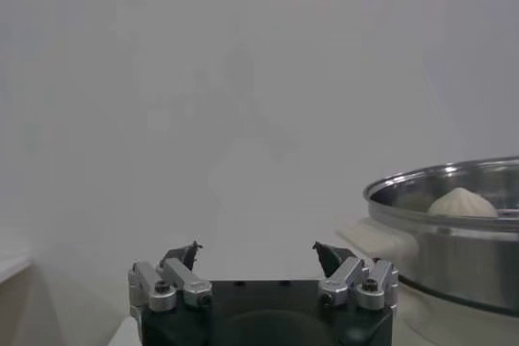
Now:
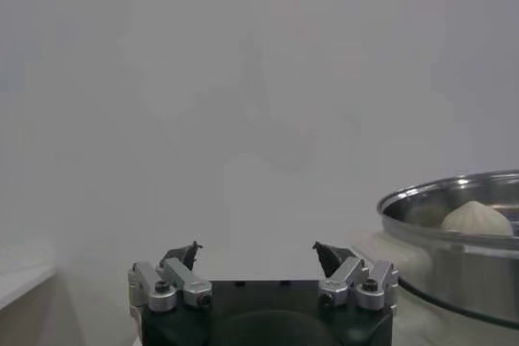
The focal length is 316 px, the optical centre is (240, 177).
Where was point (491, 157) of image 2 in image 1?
[478, 148]
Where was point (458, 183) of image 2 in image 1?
[445, 170]
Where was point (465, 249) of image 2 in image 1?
[452, 233]
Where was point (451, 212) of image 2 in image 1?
[438, 199]
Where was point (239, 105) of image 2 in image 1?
[224, 91]
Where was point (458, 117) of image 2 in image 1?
[446, 107]
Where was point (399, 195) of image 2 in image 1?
[386, 182]
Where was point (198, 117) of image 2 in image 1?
[182, 102]
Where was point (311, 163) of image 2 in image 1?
[297, 152]
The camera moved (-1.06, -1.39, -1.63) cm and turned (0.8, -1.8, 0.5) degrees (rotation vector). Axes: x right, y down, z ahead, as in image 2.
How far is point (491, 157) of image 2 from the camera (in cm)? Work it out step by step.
In image 1: (478, 148)
Lens distortion: small
Corrected for the turn = (478, 148) rotated by (-0.8, 1.8, -0.5) degrees = (493, 150)
Shift in y = 150 - 157 = -7 px, too small to triangulate
Depth ~ 65.5 cm
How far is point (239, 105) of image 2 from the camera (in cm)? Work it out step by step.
In image 1: (224, 91)
Lens distortion: small
Corrected for the turn = (224, 91) rotated by (-0.8, 1.8, -0.5) degrees = (233, 96)
Shift in y = 96 - 105 = -9 px, too small to triangulate
Depth ~ 63.0 cm
